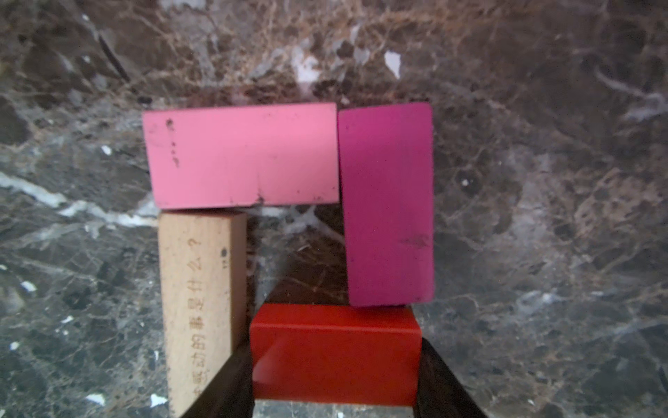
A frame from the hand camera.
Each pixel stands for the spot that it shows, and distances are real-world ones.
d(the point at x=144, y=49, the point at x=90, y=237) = 0.07 metres.
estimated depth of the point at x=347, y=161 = 0.07 metres.
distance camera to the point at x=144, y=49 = 0.08 metres.
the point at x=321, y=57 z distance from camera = 0.08 metres.
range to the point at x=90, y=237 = 0.09 metres.
